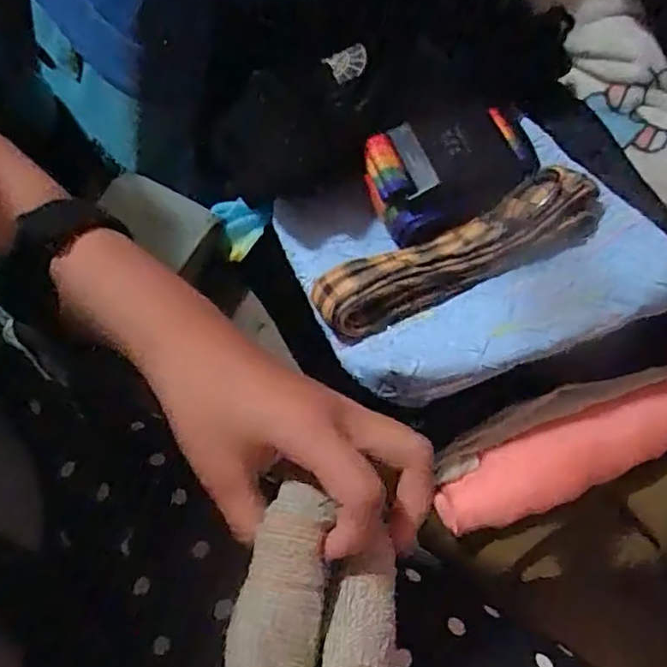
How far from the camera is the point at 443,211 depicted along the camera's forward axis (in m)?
0.390

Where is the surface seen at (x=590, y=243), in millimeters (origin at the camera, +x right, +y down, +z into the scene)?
(154, -53, 361)

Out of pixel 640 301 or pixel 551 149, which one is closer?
pixel 640 301

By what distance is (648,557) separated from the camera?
0.384m

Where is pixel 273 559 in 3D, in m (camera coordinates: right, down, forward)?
(-0.022, 0.085, 0.231)

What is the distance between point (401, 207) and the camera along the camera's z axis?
393 mm

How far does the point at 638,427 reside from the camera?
0.357 m

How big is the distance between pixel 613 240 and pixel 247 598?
284 millimetres

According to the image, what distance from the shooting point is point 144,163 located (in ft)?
1.667

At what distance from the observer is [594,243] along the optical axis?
1.186 feet

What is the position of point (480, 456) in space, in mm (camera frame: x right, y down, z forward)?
(86, 72, 348)

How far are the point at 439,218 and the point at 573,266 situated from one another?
0.089m

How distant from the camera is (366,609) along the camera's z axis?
0.775 feet

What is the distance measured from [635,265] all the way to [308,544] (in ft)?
0.794

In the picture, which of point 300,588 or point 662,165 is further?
point 662,165

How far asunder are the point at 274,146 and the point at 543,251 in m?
0.203

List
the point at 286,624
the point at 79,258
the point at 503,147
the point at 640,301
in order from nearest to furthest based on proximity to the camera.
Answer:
1. the point at 286,624
2. the point at 79,258
3. the point at 640,301
4. the point at 503,147

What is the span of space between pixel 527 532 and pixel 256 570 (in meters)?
0.180

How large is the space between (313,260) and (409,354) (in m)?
0.124

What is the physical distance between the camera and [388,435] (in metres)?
0.258

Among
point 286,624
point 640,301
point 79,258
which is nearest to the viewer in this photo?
point 286,624

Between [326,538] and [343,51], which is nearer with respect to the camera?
[326,538]

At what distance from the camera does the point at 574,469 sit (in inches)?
13.48
